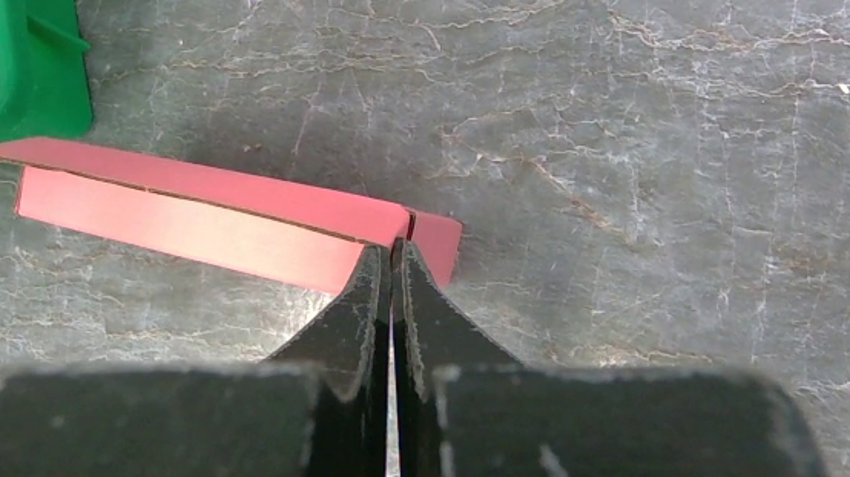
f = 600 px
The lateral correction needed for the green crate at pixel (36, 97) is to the left.
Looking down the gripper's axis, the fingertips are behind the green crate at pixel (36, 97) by 0.100 metres.
